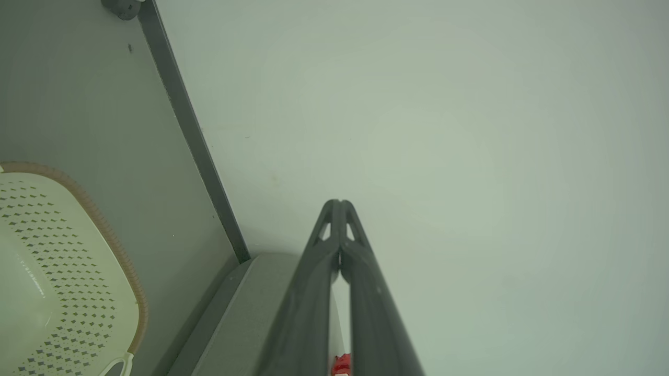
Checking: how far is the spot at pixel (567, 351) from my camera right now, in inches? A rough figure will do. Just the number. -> 36
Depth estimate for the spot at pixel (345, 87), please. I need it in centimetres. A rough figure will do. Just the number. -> 57
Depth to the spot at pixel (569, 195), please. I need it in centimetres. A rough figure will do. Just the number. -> 62
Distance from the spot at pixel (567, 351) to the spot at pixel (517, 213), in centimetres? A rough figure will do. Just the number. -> 71
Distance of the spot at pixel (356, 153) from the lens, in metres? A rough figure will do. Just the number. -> 0.65
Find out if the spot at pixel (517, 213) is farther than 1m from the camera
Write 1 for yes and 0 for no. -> 0
